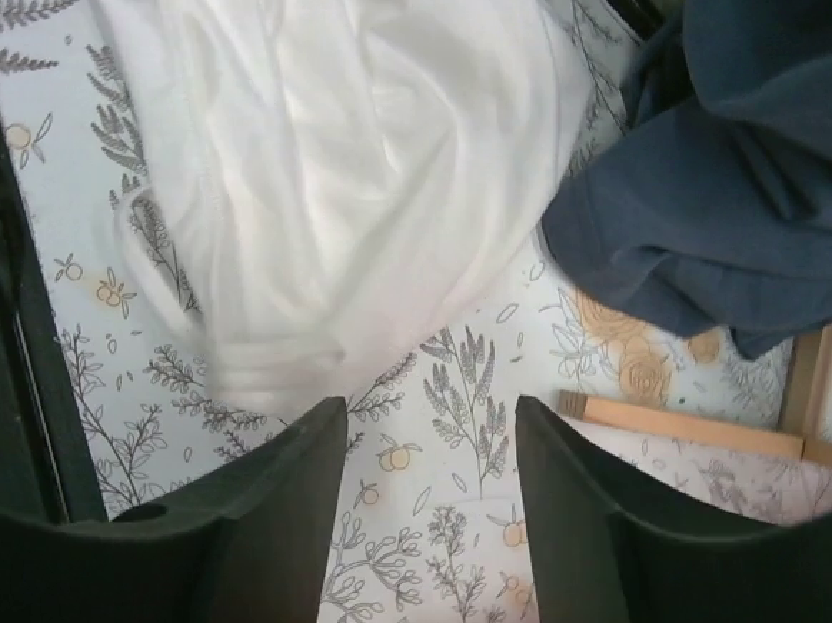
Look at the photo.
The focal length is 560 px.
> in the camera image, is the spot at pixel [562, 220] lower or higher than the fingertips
higher
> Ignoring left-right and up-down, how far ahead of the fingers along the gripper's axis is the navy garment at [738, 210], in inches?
about 4.6 in
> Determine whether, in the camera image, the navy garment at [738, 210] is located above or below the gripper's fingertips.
above
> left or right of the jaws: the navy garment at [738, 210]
right
